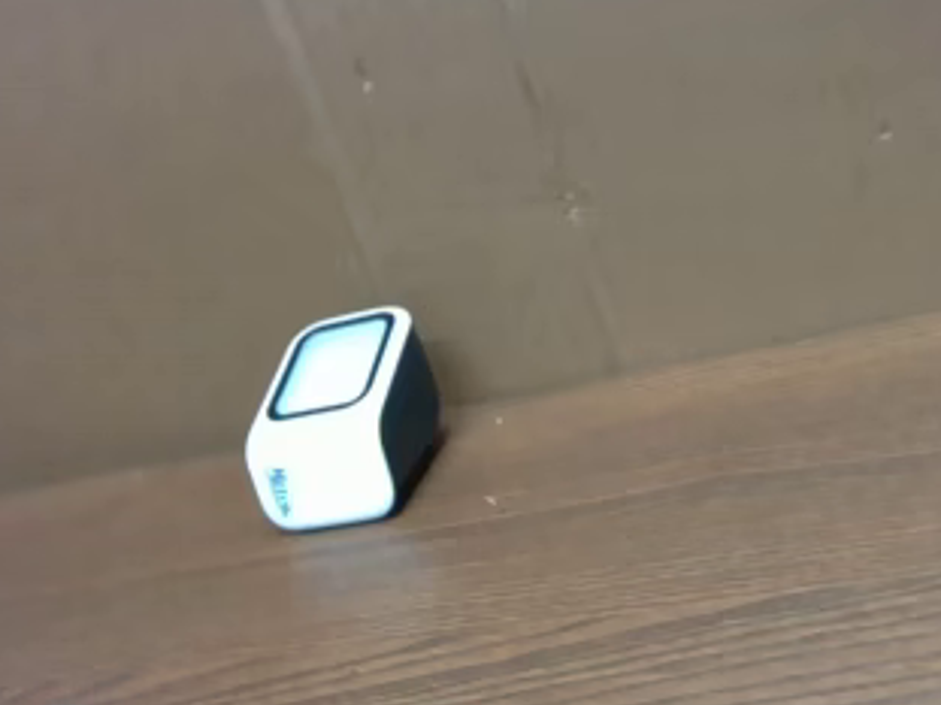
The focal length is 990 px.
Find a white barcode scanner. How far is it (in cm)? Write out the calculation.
Position in the image: (340, 449)
Edges: (248, 439), (438, 401)
Apparent size = sqrt((438 - 248)**2 + (439 - 401)**2) = 194 px
Physical size ~ 11.7 cm
Depth = focal length * physical size / apparent size = 990 * 11.7 / 194 = 59.7 cm
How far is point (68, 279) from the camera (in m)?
0.719
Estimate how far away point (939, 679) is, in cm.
34.1
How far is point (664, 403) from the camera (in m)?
0.605
